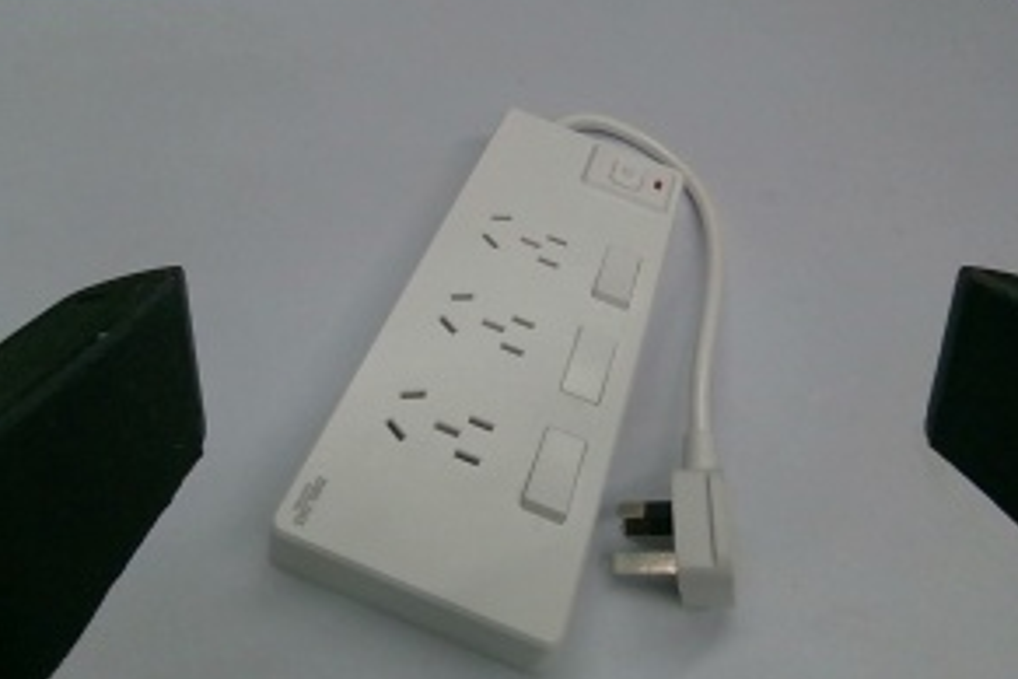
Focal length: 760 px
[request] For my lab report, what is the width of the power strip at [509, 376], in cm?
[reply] 8.4 centimeters
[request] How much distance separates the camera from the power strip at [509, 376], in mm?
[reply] Estimated at 250 millimeters.
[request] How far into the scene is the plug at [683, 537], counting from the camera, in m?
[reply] The plug at [683, 537] sits about 0.219 meters away.
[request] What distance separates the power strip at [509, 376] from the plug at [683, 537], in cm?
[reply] 7.3 centimeters or so.
